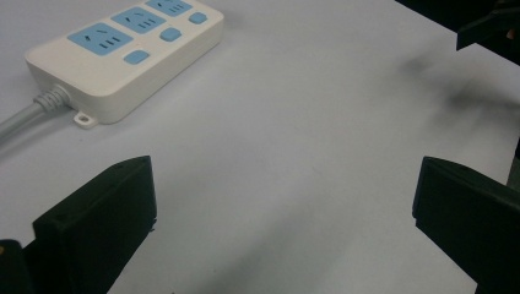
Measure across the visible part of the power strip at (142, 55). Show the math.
Actual size ≈ 17.5 cm
Endpoints: (33, 102), (223, 21)
Size in pixels = √((223 − 33)² + (102 − 21)²) = 207 px
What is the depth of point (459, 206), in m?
0.07
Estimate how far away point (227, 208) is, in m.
0.18
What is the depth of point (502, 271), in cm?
6.2
